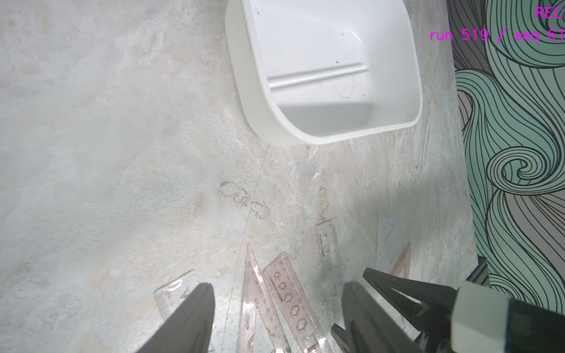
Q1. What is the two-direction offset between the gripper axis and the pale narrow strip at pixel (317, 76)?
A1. right by 49 mm, up by 85 mm

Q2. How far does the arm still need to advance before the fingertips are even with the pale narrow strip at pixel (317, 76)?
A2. 213 mm

